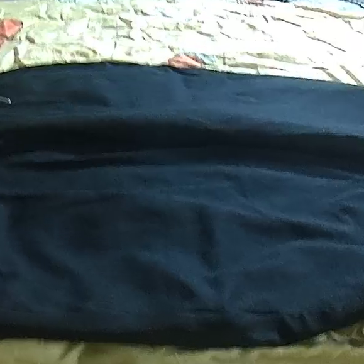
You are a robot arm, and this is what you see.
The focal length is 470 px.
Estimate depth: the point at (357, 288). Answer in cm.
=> Around 18.7 centimetres
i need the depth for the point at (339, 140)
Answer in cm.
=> Around 33.5 centimetres
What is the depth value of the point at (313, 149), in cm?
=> Around 32.9 centimetres
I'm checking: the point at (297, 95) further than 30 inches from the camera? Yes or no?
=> No
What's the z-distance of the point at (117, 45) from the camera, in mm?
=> Around 564 millimetres
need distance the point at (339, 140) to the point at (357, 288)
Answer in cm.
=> Around 17.1 centimetres
